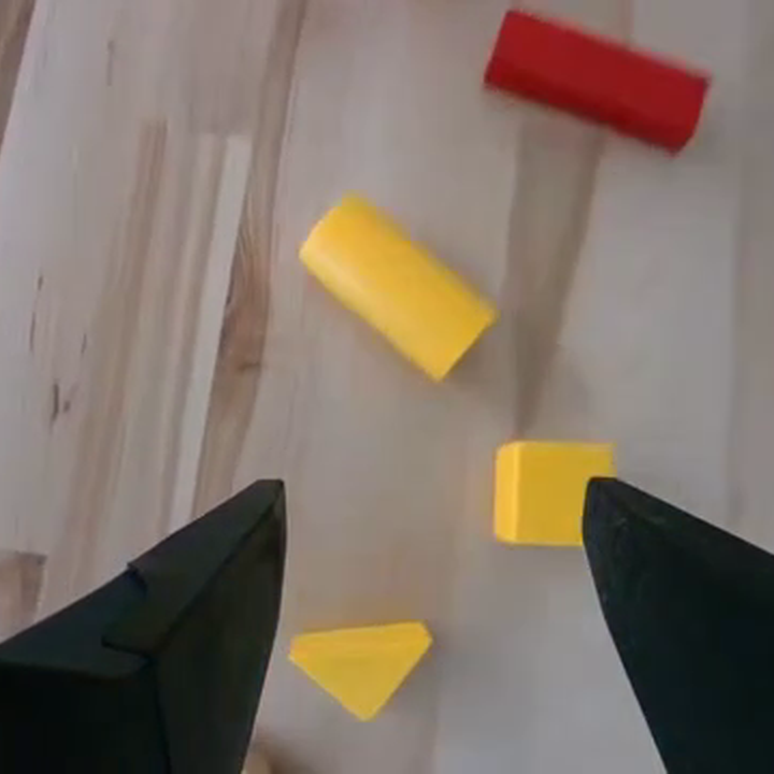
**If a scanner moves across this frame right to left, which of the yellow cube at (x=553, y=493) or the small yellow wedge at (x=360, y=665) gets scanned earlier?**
the yellow cube

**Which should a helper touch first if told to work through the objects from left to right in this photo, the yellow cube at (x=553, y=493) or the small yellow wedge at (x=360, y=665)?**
the small yellow wedge

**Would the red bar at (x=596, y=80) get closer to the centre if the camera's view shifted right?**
yes

